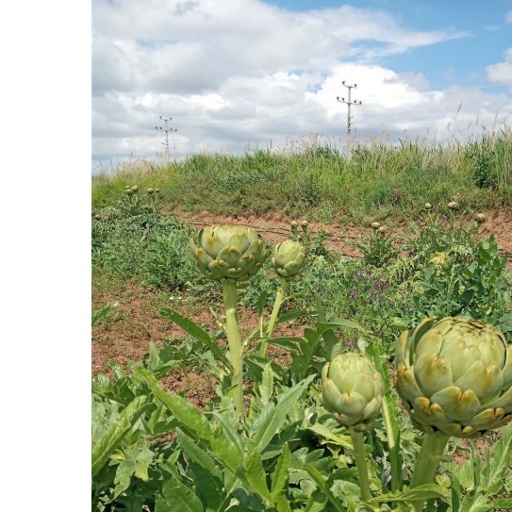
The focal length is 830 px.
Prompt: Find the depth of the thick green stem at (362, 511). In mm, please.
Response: The distance from the camera to the thick green stem at (362, 511) comes out to 836 millimetres.

